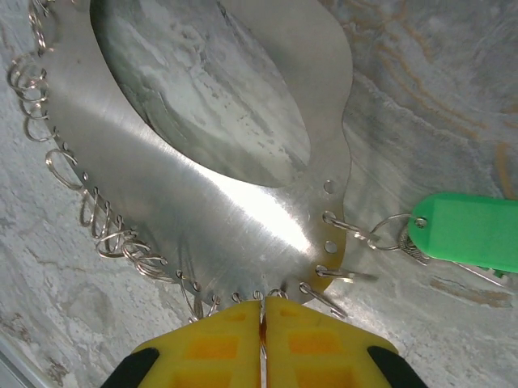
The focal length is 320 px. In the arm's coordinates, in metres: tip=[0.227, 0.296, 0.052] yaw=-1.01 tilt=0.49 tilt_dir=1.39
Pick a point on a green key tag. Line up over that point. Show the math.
Green key tag: pixel (461, 228)
Where the gripper would land: (295, 272)
Gap right in the picture ≈ 0.056 m
Gap up in the picture ≈ 0.023 m
Picture right, in the arm's axes = (cos(yaw), sin(yaw)) = (cos(-1.01), sin(-1.01)) = (0.532, -0.847)
Picture up, in the arm's axes = (-sin(yaw), cos(yaw)) = (0.847, 0.532)
Move = gap right × picture right + gap up × picture up = 0.056 × (0.532, -0.847) + 0.023 × (0.847, 0.532) = (0.049, -0.035) m
Target = tip + move = (0.227, 0.296) + (0.049, -0.035) = (0.276, 0.261) m
Length of the move = √(0.049² + (-0.035)²) = 0.060 m
Lined up to begin with (within 0.02 m)? 0.060 ≥ 0.02, so no
